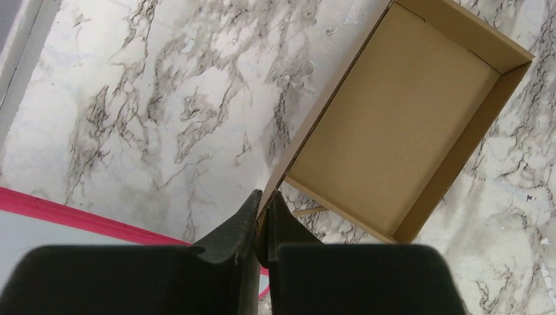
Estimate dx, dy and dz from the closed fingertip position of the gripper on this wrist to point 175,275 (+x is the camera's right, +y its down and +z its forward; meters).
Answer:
(-0.005, -0.006, -0.117)

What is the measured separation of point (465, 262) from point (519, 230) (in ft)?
0.202

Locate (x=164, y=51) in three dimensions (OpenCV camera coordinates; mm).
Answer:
(-111, -105, 272)

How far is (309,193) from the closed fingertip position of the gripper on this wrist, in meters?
0.121

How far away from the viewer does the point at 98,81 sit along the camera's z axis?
10.80 inches

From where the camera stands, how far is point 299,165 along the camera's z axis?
27.3cm

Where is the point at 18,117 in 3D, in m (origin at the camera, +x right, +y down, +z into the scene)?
(-0.259, -0.043, 0.277)

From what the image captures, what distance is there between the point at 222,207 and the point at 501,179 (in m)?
0.275

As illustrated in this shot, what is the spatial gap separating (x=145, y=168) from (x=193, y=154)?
1.99 inches

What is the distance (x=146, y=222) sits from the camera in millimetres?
282

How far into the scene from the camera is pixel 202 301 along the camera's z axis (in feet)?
0.135

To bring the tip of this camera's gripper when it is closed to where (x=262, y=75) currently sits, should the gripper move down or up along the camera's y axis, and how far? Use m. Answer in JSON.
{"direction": "up", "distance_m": 0.101}

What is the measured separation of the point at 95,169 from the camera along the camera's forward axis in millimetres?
279

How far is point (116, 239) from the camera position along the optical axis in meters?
0.126

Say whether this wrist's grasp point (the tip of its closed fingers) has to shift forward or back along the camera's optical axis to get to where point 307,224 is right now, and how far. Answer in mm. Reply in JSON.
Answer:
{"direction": "forward", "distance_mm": 130}

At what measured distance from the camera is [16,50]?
0.274 m

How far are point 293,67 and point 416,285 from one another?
261mm

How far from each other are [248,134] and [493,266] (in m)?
0.275

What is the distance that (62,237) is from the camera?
11.1 centimetres

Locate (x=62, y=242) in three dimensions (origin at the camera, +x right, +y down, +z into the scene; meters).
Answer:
(-0.087, 0.033, 0.112)

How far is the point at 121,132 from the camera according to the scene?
277 millimetres

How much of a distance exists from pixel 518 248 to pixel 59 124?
0.470 meters
